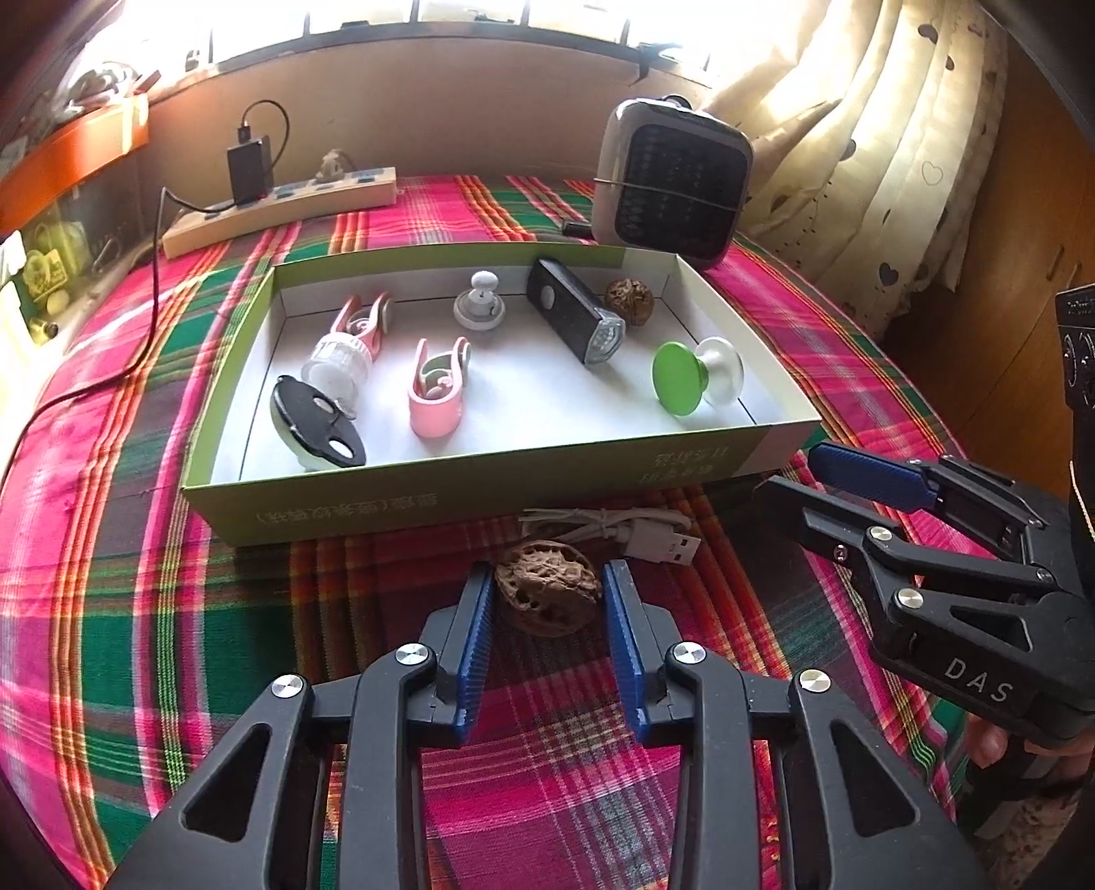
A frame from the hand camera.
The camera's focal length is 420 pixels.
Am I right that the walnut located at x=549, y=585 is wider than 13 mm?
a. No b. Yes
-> b
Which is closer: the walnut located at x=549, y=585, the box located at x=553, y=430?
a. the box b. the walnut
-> b
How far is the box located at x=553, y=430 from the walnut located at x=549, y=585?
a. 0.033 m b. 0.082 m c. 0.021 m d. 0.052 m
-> b
